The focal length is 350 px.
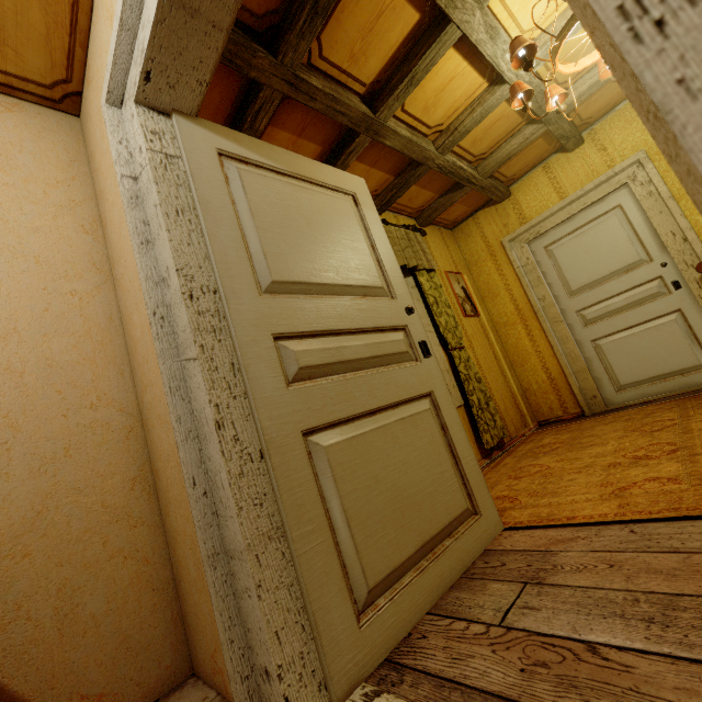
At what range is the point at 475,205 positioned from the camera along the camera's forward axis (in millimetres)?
4629

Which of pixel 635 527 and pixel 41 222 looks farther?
pixel 41 222

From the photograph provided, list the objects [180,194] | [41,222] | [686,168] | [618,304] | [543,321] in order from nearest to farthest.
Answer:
[686,168] < [180,194] < [41,222] < [618,304] < [543,321]

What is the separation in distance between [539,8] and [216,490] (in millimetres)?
3449

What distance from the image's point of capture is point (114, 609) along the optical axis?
4.50 ft

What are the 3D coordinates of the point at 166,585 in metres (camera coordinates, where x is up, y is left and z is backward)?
(-1.00, 0.79, -1.50)

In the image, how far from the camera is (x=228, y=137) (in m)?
1.53

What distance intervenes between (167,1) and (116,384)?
147 centimetres

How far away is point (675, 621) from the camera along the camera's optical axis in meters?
0.90

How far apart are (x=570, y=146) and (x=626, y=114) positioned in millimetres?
514

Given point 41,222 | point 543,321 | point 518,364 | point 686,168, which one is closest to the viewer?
point 686,168

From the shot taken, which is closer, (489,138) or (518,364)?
(489,138)

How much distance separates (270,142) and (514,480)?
3062mm

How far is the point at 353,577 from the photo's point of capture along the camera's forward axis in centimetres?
114

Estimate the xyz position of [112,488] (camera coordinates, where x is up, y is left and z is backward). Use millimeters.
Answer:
(-592, 1026, -1509)

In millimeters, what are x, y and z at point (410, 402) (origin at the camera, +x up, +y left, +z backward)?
(-243, -285, -1672)

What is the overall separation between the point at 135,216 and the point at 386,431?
4.19 feet

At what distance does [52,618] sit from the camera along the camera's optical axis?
4.14ft

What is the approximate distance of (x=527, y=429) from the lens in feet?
13.7

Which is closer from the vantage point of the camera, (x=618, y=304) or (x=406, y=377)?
(x=406, y=377)

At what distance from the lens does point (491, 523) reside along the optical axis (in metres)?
1.68

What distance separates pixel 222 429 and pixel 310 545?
0.45 m

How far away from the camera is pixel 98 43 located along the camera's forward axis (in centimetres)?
163
